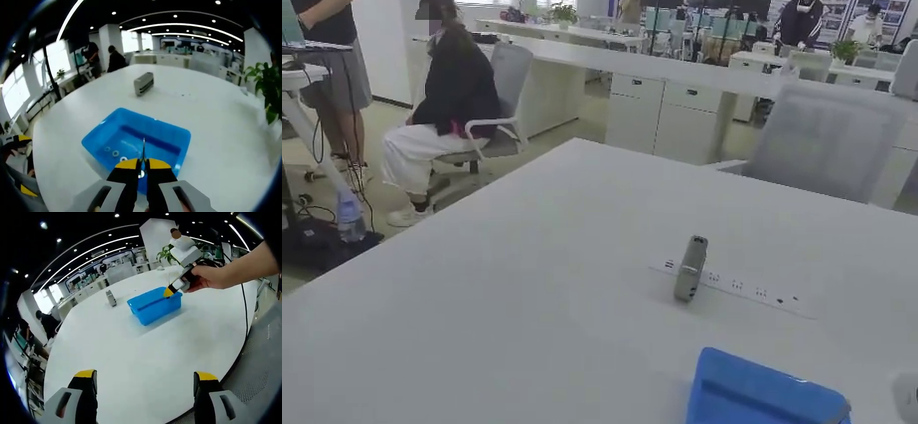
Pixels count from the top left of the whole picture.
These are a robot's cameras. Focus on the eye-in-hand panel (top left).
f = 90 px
- camera distance: the blue container at (176, 134) less than the grey block at (144, 83)? Yes or no?
- Yes.
- Compute the depth of the surface at (119, 34) in camera coordinates. Use centimetres. Roughly is fine.
- 279 centimetres.
- I want to know how far the grey block at (144, 83) is from the blue container at (176, 134). Use centimetres. Roughly is fine.
- 25 centimetres.
- Can you tell how far the surface at (156, 165) is from the camera in centimetres? Roughly is fine.
- 8 centimetres.
- Roughly how far is the surface at (138, 51) from the surface at (160, 101) in the actual scene in centimetres? Roughly is fine.
- 542 centimetres.
